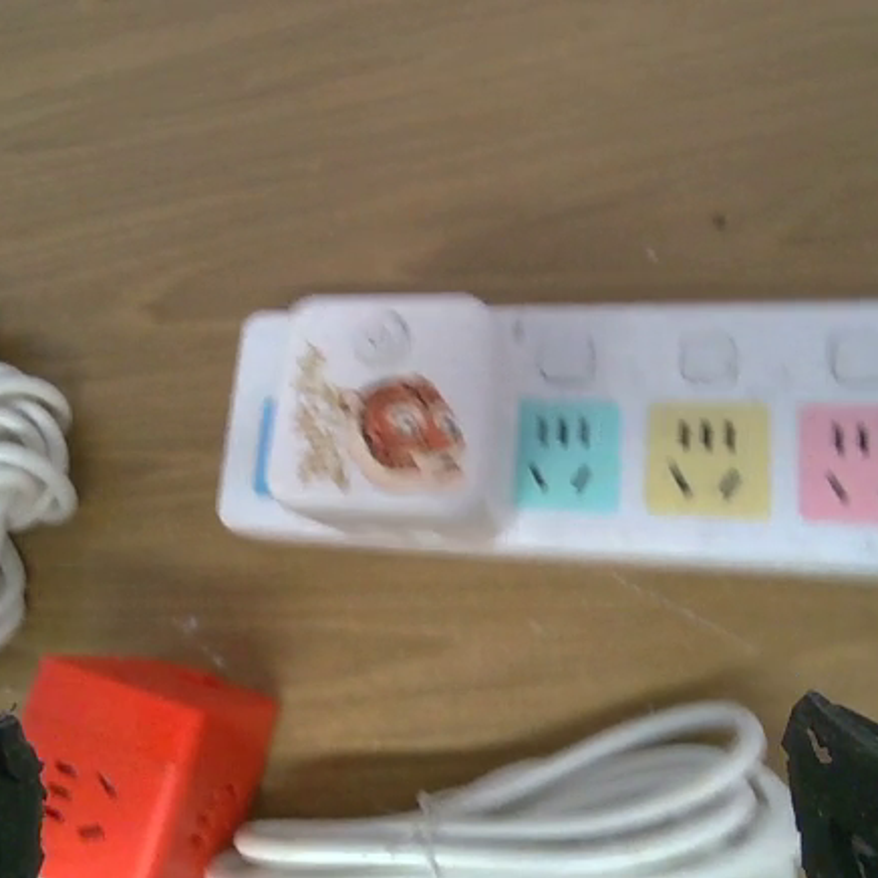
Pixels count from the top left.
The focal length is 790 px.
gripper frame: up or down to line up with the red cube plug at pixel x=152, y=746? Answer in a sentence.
In gripper coordinates, pointing straight at the red cube plug at pixel x=152, y=746 requires the gripper to move down.
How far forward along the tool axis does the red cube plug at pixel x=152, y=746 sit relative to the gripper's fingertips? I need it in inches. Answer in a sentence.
For the fingertips to be even with the red cube plug at pixel x=152, y=746, the arm must advance 3.8 in.
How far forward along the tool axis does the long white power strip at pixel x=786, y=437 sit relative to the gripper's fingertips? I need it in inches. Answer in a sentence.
For the fingertips to be even with the long white power strip at pixel x=786, y=437, the arm must advance 5.4 in.
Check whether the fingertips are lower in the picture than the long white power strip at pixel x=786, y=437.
Yes.
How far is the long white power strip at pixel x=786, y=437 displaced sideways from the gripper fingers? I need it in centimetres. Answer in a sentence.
The sideways correction needed to align the end effector with the long white power strip at pixel x=786, y=437 is 10.7 cm to the right.
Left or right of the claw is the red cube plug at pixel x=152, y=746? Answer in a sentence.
The red cube plug at pixel x=152, y=746 is positioned to the gripper's left.
